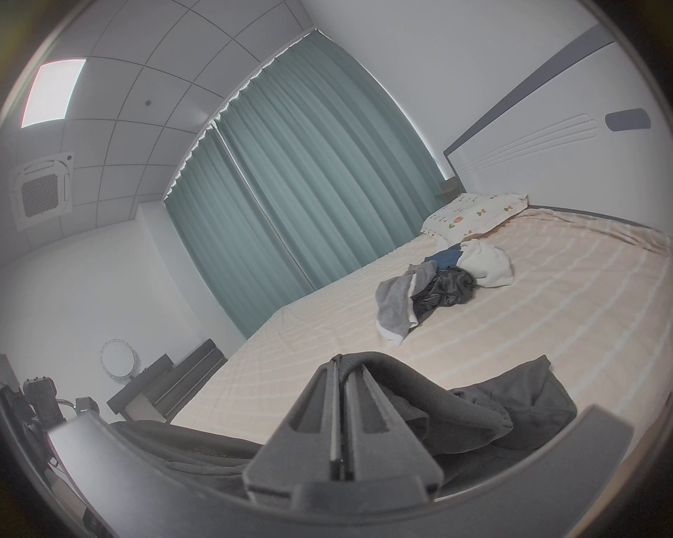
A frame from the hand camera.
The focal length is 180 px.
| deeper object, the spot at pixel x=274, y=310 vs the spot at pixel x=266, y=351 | The spot at pixel x=274, y=310. |
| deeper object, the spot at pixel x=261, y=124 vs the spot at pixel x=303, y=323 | The spot at pixel x=261, y=124. |
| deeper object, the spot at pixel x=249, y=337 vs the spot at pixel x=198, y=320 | The spot at pixel x=249, y=337. |
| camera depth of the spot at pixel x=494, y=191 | 0.74 m. |
